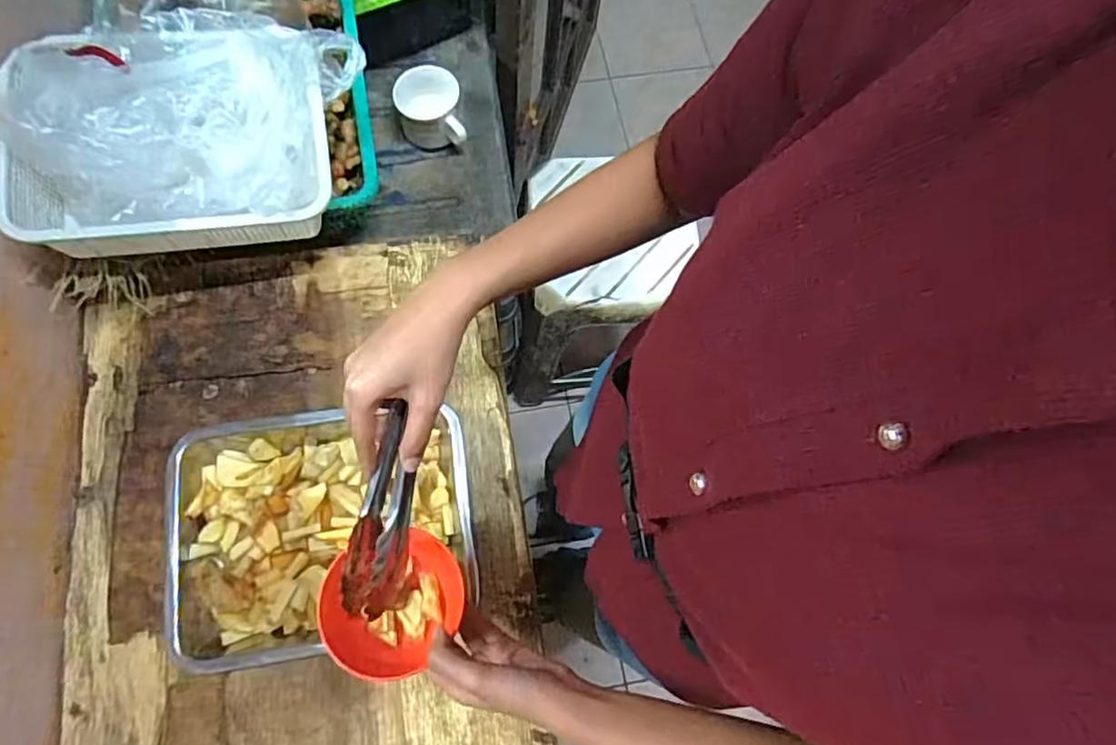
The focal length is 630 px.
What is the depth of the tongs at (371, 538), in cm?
46.6
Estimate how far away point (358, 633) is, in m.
0.472
